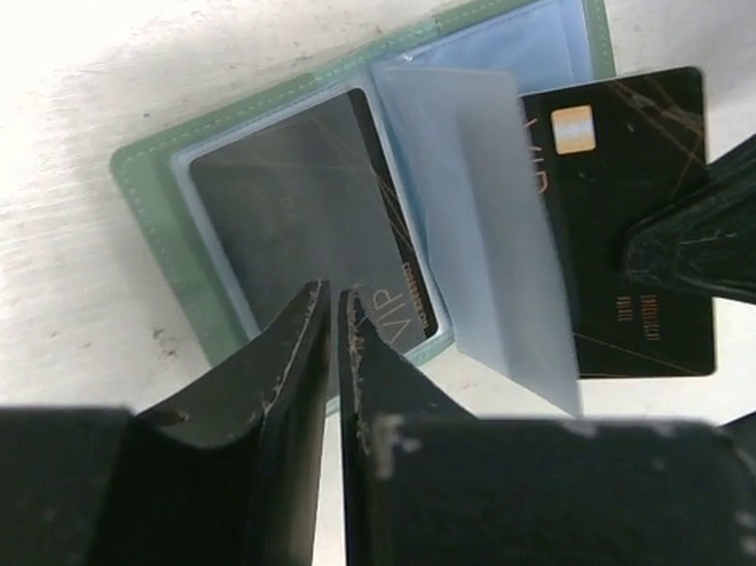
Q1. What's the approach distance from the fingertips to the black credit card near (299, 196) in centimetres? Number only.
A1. 4.4

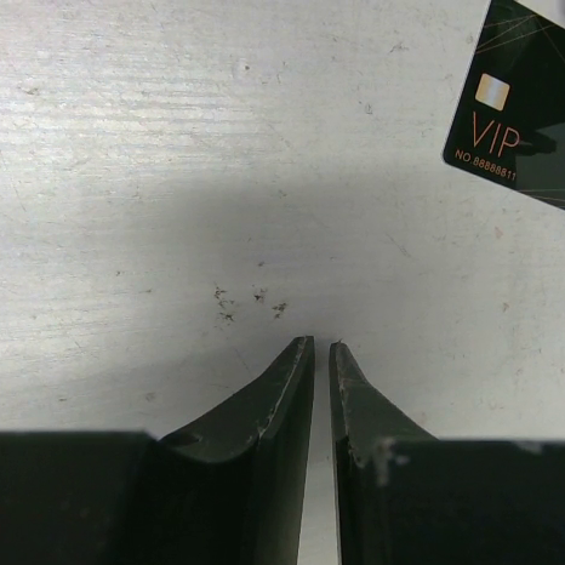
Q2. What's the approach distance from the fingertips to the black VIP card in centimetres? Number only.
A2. 6.7

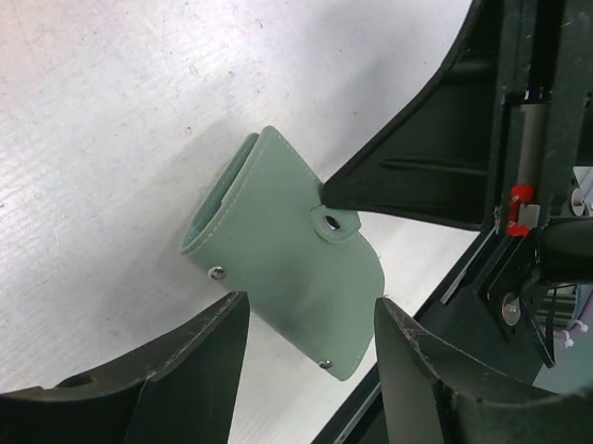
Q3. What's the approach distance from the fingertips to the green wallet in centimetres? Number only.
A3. 3.1

